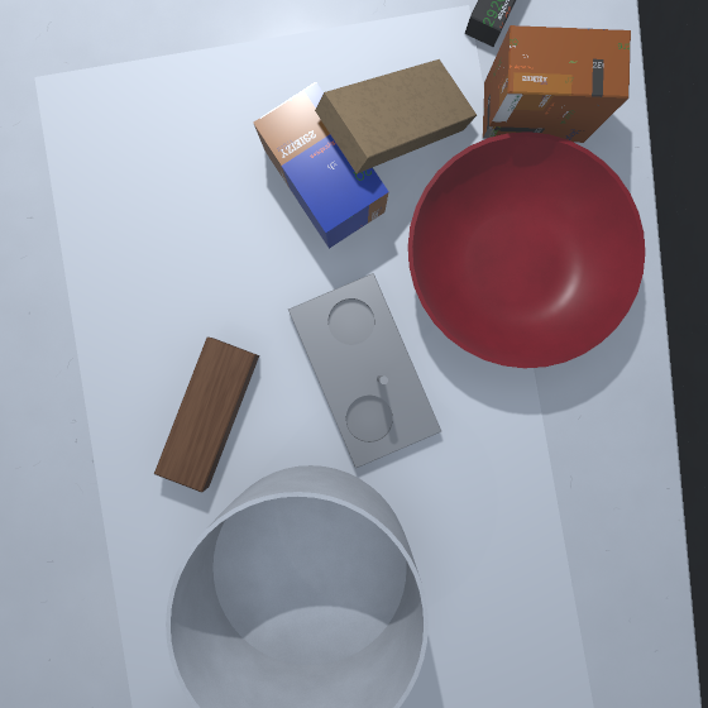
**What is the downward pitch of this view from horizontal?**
About 88 degrees

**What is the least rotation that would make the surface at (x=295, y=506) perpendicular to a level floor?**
About 90 degrees

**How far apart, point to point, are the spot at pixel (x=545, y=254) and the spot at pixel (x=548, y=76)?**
About 11 centimetres

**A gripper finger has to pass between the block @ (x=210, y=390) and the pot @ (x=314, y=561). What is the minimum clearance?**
About 2 centimetres

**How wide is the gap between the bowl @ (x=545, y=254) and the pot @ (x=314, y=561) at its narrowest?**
About 11 centimetres

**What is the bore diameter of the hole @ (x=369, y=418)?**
About 3 centimetres

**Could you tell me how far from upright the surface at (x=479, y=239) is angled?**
About 90 degrees

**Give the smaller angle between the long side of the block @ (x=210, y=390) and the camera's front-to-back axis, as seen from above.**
About 22 degrees

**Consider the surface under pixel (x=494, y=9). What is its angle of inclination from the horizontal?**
About 0 degrees

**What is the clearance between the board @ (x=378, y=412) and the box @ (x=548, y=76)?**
About 12 centimetres

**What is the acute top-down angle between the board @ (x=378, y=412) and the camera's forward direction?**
About 22 degrees

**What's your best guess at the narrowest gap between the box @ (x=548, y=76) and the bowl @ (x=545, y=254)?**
About 1 centimetre

